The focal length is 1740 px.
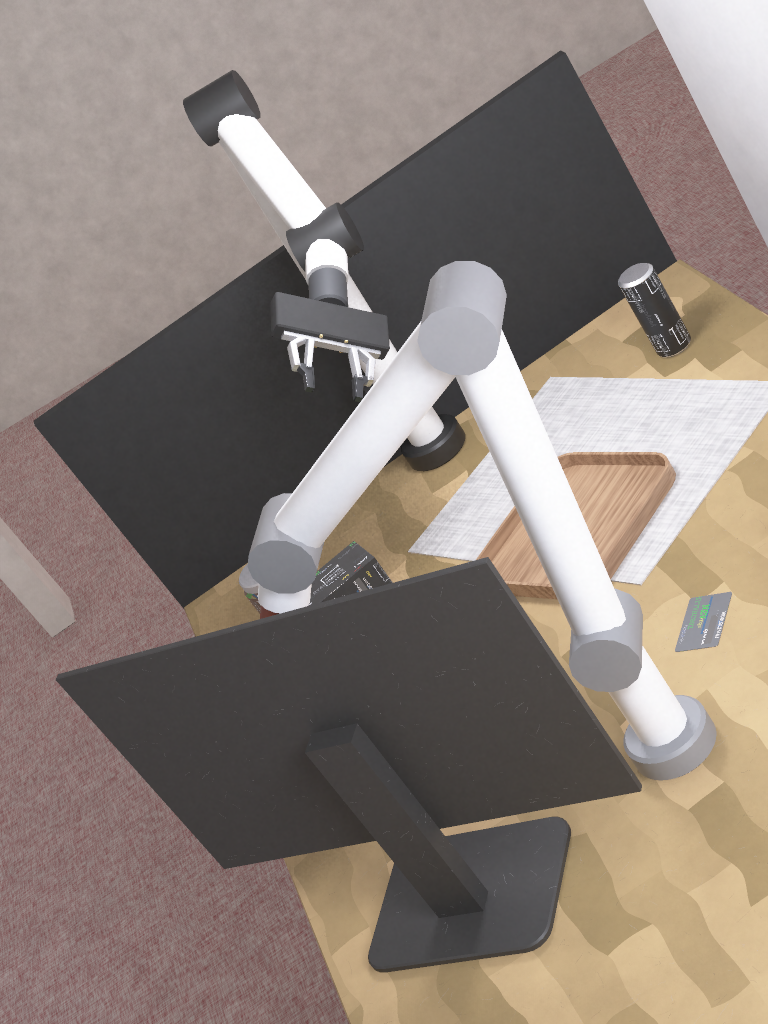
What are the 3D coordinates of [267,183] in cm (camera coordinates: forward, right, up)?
(231.3, -15.5, 43.7)

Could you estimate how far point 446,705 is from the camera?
165.0cm

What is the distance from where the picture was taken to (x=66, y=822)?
3.768m

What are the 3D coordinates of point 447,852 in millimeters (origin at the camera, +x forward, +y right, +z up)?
(1778, 65, -348)

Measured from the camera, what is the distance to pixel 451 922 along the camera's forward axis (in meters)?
1.822

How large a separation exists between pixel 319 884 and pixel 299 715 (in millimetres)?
364

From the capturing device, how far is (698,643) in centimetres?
196.1

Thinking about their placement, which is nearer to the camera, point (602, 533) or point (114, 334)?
point (602, 533)

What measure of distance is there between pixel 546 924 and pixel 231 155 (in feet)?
3.774

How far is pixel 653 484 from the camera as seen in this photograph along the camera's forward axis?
87.77 inches

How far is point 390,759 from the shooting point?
1.723 meters

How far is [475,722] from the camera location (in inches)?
65.21

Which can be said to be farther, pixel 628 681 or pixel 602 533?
pixel 602 533

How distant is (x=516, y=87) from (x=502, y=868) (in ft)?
3.973

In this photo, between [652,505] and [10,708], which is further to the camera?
[10,708]

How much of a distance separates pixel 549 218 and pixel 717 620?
0.875 m

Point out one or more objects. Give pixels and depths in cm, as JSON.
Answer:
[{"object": "card", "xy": [703, 622], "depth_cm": 198.3}, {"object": "monitor", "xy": [377, 751], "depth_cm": 171.4}]

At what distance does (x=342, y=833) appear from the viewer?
1.823m
